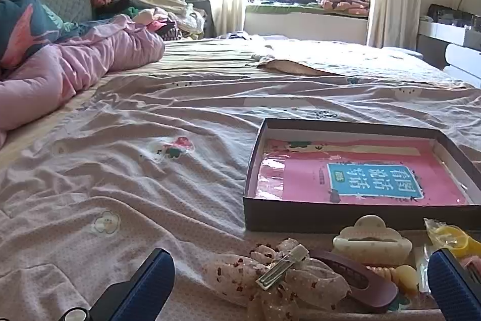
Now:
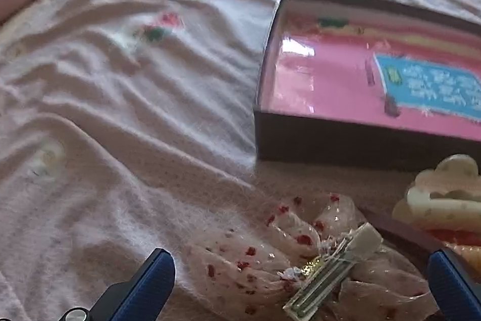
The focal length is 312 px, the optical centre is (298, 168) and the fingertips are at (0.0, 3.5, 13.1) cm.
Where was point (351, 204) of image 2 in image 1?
[296, 240]
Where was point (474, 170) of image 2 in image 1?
[382, 224]
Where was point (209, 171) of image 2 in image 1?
[217, 231]
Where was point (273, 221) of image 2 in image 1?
[253, 251]
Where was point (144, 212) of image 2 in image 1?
[178, 251]
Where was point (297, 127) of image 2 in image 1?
[268, 207]
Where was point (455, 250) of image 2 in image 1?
[368, 268]
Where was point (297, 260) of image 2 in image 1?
[264, 263]
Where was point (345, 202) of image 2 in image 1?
[292, 239]
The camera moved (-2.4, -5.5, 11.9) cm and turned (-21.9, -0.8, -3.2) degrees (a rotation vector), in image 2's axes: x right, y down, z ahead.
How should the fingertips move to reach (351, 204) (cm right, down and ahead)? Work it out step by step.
In image 1: (296, 240)
Lens distortion: small
Without the rotation = (296, 240) rotated by (21.9, 0.8, 3.2) degrees = (300, 119)
Parallax in y = 119 - 204 = -85 px
Pixels from centre = 119 - 168 = -49 px
Depth = (focal length × move down - pixels from centre × move ahead) / parallax = (312 × (-5.5) - (-49) × 11.9) / (-85) = (-1716 - (-583.1)) / (-85) = -1132.9 / (-85) = 13.3 cm
Right of the camera = (x - centre x) × depth / focal length = (351 - 298) × 13.3 / 312 = 2.3 cm
Down from the camera = (y - centre y) × depth / focal length = (204 - 168) × 13.3 / 312 = 1.5 cm
From the fingertips = (right, down, depth) - fingertips = (2.3, 1.5, 13.3) - (0.0, 3.5, 13.1) = (2.3, -2.0, 0.2) cm
Between the fingers? maybe
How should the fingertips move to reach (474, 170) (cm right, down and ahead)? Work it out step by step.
In image 1: (382, 224)
Lens distortion: too large to triangulate
Estimated depth ≈ 17.0 cm
Right of the camera ≈ 10.9 cm
Down from the camera ≈ 0.2 cm
From the fingertips = (right, down, depth) - fingertips = (10.9, 0.2, 17.0) - (0.0, 3.5, 13.1) = (10.9, -3.3, 3.9) cm
Between the fingers? no
